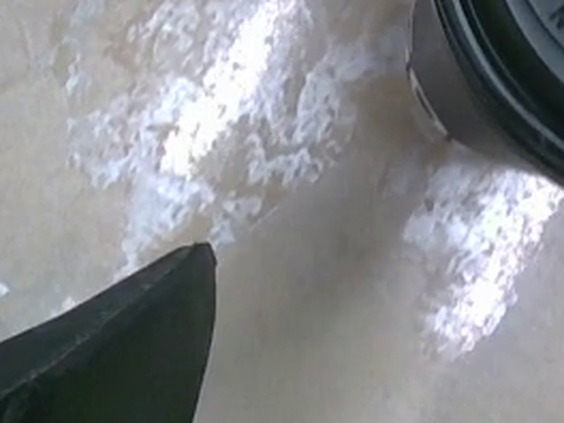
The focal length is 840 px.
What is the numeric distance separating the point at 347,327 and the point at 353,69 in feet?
0.236

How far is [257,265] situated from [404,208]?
0.043 meters

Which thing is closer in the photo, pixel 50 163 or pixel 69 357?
pixel 69 357

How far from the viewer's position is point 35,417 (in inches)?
3.62

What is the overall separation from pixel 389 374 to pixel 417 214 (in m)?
0.045

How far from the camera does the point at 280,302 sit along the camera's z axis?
9.24 inches

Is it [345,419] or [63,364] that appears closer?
[63,364]

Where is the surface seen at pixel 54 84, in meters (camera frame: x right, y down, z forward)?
(-0.059, -0.034, 0.232)

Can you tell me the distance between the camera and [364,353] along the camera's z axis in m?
0.236

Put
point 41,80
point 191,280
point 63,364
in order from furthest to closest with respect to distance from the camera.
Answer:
point 41,80
point 191,280
point 63,364

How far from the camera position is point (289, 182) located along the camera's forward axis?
234 mm

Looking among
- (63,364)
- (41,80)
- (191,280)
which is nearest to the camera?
(63,364)

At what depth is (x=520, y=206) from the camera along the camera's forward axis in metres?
0.236

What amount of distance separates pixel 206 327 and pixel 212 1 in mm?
112

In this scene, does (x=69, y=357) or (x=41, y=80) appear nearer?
(x=69, y=357)

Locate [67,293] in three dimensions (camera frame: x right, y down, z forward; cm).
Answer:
(-5.4, 2.1, 23.4)

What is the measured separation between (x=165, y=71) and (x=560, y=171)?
0.137m

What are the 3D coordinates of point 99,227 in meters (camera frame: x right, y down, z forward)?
(-0.047, 0.004, 0.233)

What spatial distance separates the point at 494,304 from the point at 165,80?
4.36 inches

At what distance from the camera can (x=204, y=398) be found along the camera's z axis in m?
0.235

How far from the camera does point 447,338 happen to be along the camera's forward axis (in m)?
0.236

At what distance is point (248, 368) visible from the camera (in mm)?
235

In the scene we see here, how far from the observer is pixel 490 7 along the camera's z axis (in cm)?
11.7
